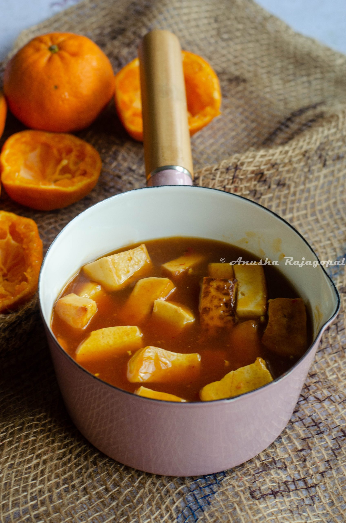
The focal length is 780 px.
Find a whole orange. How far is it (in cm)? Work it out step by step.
Pixel: (58, 82)
Endpoints: (4, 93), (112, 71)
Apparent size = √((112 − 4)² + (93 − 71)²) = 110 px
True size ≈ 7.2 cm
Distance = focal length × true size ÷ apparent size = 780 × 7.2 ÷ 110 = 51.1 cm
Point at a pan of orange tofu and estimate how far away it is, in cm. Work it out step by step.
Pixel: (181, 321)
Endpoints: (54, 313), (307, 330)
Apparent size = √((307 − 54)² + (330 − 313)²) = 254 px
True size ≈ 12.3 cm
Distance = focal length × true size ÷ apparent size = 780 × 12.3 ÷ 254 = 37.8 cm
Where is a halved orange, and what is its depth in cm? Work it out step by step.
Pixel: (194, 87)
Endpoints: (115, 101), (220, 89)
Apparent size = √((220 − 115)² + (101 − 89)²) = 106 px
True size ≈ 7.3 cm
Distance = focal length × true size ÷ apparent size = 780 × 7.3 ÷ 106 = 53.7 cm
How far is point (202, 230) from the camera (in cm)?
42.5
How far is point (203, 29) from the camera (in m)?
0.606
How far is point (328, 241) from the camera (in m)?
0.493
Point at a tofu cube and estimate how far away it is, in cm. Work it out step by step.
Pixel: (162, 366)
Endpoints: (127, 366), (200, 366)
Apparent size = 200 − 127 = 73 px
True size ≈ 3.3 cm
Distance = focal length × true size ÷ apparent size = 780 × 3.3 ÷ 73 = 35.3 cm
